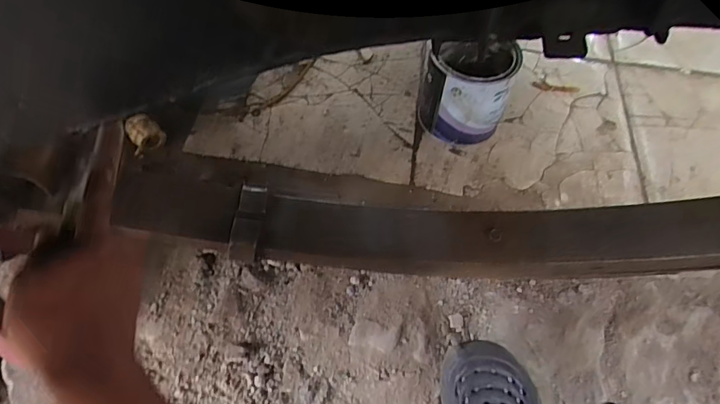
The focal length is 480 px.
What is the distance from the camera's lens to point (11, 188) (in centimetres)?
38.6

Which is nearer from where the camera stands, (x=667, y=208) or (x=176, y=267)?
(x=667, y=208)

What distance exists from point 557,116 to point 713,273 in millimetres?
363

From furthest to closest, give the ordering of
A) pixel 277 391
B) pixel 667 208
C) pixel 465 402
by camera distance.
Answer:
pixel 277 391
pixel 465 402
pixel 667 208

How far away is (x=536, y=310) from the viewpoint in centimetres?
69.1

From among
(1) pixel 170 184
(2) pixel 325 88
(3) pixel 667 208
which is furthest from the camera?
(2) pixel 325 88

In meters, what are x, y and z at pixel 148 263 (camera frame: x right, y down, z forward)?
(-0.312, 0.090, 0.708)

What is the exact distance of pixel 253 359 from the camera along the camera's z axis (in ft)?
2.152

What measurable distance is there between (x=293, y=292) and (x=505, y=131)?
0.483 meters

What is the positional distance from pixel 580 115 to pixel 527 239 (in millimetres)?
526

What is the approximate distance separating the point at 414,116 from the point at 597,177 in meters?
0.339

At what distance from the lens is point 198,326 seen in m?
0.670

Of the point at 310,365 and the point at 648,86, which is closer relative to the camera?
the point at 310,365

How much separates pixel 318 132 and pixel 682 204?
1.873ft

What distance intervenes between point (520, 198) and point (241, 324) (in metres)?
0.495

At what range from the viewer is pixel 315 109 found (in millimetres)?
894

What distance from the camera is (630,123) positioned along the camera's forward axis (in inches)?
36.32

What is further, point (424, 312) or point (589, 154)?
point (589, 154)

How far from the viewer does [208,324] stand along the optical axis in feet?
2.204

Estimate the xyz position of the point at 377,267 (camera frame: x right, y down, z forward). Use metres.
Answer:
(0.019, 0.070, 0.509)

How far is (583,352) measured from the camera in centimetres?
65.9

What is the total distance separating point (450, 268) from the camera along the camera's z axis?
20.00 inches

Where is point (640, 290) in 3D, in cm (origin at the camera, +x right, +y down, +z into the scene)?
(41.9, 13.2, 71.4)
